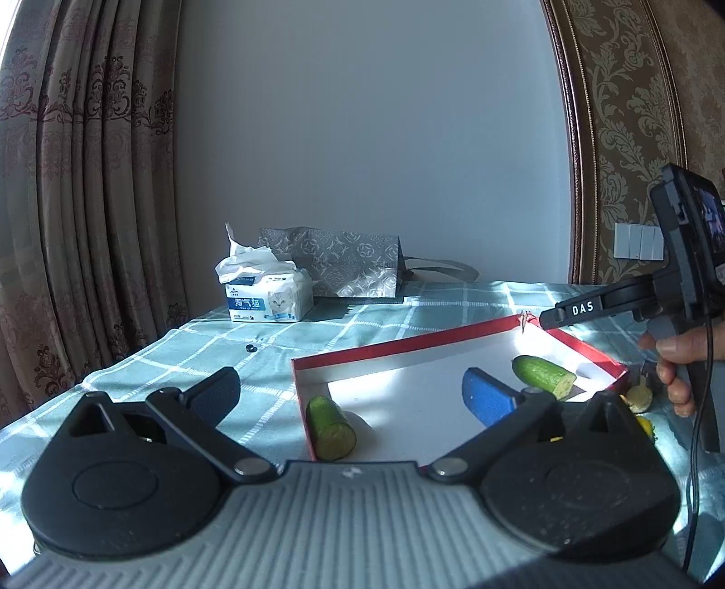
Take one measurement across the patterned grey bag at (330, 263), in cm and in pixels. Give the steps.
Real size ≈ 13.0 cm
Opposite edges: (327, 299), (334, 231)
Size in the image = √((334 − 327)² + (299 − 231)²) = 68 px
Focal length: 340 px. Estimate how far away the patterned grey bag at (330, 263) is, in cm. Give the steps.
Depth = focal length × real size ÷ size in the image = 340 × 13.0 ÷ 68 = 65.0 cm
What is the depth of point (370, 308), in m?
0.597
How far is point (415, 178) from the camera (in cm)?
85.7
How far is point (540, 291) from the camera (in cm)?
62.8
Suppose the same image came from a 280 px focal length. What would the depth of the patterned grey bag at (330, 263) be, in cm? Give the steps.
Depth = focal length × real size ÷ size in the image = 280 × 13.0 ÷ 68 = 53.5 cm
